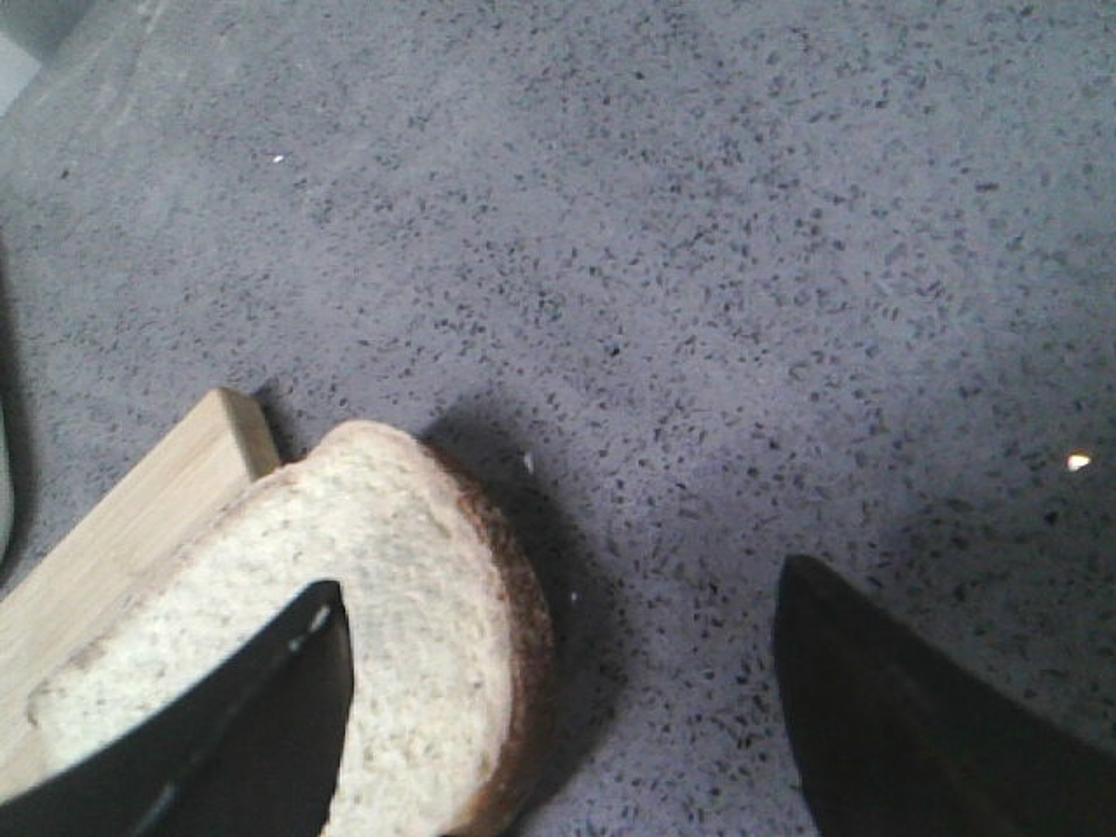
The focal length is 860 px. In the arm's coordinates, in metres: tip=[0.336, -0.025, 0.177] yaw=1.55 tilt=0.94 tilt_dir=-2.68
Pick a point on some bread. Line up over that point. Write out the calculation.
Bread: at (377, 515)
Going straight down, the gripper lands at: (769, 684)
Offset right in the image ≈ -0.075 m
Offset up in the image ≈ 0.038 m
Image right, in the arm's axes = (cos(yaw), sin(yaw)) = (cos(1.55), sin(1.55)) = (0.021, 1.000)
Image up, in the arm's axes = (-sin(yaw), cos(yaw)) = (-1.000, 0.021)
Move = offset right × image right + offset up × image up = -0.075 × (0.021, 1.000) + 0.038 × (-1.000, 0.021) = (-0.040, -0.074) m
Target = tip + move = (0.336, -0.025) + (-0.040, -0.074) = (0.296, -0.099) m
Distance to move = √((-0.040)² + (-0.074)²) = 0.084 m
Already lined up (within 0.02 m)? 0.084 ≥ 0.02, so no
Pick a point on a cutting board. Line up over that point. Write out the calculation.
Cutting board: at (218, 449)
Going straight down, the gripper lands at: (769, 684)
Offset right in the image ≈ -0.153 m
Offset up in the image ≈ 0.077 m
Image right, in the arm's axes = (cos(yaw), sin(yaw)) = (cos(1.55), sin(1.55)) = (0.021, 1.000)
Image up, in the arm's axes = (-sin(yaw), cos(yaw)) = (-1.000, 0.021)
Move = offset right × image right + offset up × image up = -0.153 × (0.021, 1.000) + 0.077 × (-1.000, 0.021) = (-0.080, -0.151) m
Target = tip + move = (0.336, -0.025) + (-0.080, -0.151) = (0.256, -0.176) m
Distance to move = √((-0.080)² + (-0.151)²) = 0.171 m
Already lined up (within 0.02 m)? 0.171 ≥ 0.02, so no
